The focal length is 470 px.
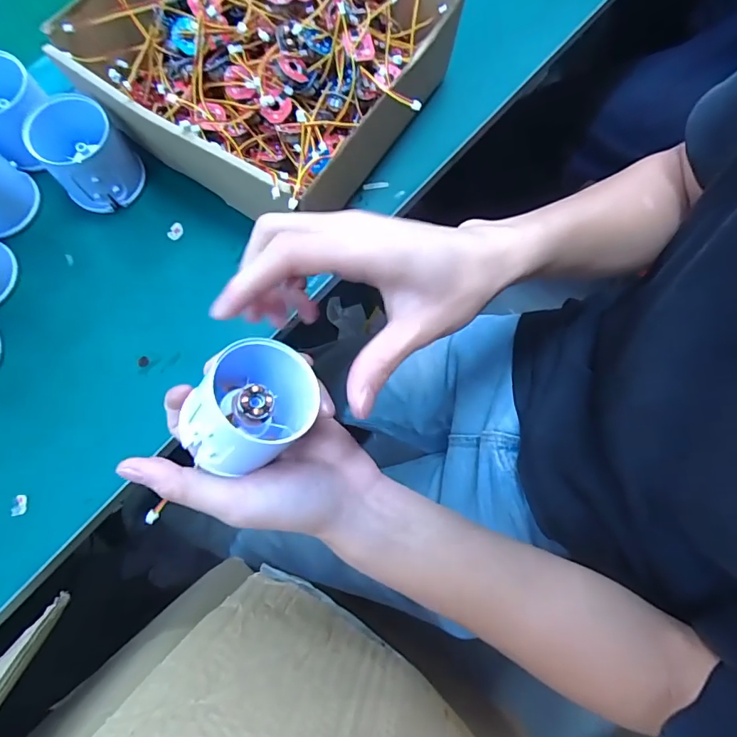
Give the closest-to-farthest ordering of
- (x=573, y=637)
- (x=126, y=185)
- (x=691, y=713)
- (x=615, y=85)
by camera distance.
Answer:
(x=691, y=713) < (x=573, y=637) < (x=126, y=185) < (x=615, y=85)

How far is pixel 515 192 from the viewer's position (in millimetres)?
735

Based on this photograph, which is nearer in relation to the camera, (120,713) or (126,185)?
(120,713)

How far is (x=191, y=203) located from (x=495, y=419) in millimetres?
325

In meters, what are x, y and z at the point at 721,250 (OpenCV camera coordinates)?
(0.193, -0.064, 0.255)

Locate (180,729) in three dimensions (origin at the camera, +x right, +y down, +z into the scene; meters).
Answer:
(-0.078, 0.151, 0.194)

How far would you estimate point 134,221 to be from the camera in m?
0.333

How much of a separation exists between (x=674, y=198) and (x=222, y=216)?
318 mm

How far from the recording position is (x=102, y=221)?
33.2 cm

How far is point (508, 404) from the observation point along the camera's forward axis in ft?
1.494

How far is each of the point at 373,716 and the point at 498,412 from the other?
28.0cm

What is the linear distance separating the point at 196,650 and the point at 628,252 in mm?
366

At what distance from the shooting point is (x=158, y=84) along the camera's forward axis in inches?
12.60

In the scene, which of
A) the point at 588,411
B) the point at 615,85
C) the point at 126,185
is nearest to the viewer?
the point at 126,185

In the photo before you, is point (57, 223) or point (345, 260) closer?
point (345, 260)

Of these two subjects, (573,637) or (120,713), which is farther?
(573,637)

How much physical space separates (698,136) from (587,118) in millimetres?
448

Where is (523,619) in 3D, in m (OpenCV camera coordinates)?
(0.088, 0.141, 0.262)

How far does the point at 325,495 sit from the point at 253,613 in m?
0.099

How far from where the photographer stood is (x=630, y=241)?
1.067 ft

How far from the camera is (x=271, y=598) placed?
0.955ft

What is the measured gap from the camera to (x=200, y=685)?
0.712 feet

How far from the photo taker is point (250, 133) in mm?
320
